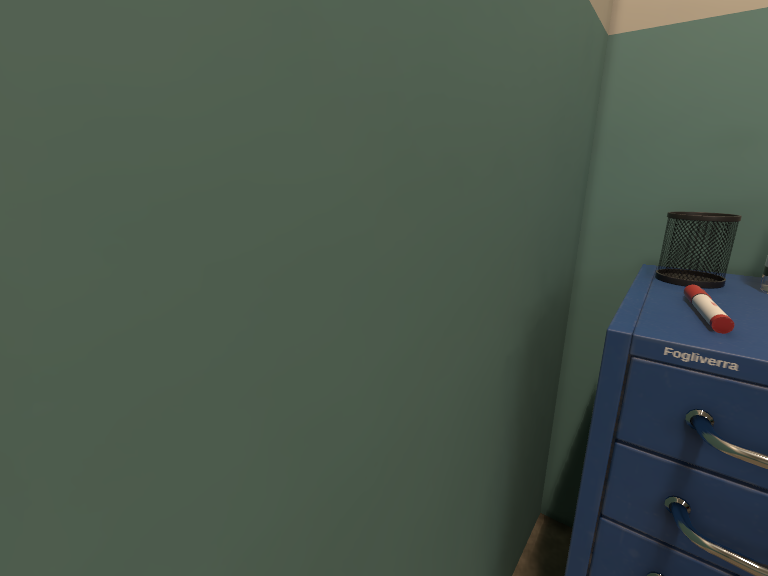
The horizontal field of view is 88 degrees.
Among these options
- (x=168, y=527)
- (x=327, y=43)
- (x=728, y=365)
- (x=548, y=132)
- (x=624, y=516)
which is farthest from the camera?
(x=548, y=132)

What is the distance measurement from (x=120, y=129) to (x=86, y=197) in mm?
25

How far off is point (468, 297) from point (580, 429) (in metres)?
0.64

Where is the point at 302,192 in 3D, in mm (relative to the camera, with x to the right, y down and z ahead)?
(-40, -47, 193)

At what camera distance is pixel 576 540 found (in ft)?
1.50

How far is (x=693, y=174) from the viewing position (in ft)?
2.11

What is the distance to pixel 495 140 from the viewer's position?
1.208 ft

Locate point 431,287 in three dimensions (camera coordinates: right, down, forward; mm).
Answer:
(38, 0, 316)

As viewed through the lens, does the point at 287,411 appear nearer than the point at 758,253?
Yes

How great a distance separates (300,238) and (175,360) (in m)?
0.08

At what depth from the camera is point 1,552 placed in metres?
0.12

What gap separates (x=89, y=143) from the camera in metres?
0.12

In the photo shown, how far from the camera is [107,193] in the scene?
12.8 centimetres

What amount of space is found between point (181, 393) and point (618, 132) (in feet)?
2.59

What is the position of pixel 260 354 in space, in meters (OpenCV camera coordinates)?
(-0.059, 0.032, 0.189)

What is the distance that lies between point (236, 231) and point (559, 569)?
0.97m

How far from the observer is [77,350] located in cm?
12.9

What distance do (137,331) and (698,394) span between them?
0.44 metres

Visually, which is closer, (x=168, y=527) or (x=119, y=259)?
(x=119, y=259)

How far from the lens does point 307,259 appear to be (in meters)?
0.20

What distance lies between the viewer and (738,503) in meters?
0.36

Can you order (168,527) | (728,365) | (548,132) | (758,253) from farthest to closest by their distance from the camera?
(758,253) → (548,132) → (728,365) → (168,527)

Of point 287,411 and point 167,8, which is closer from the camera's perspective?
point 167,8
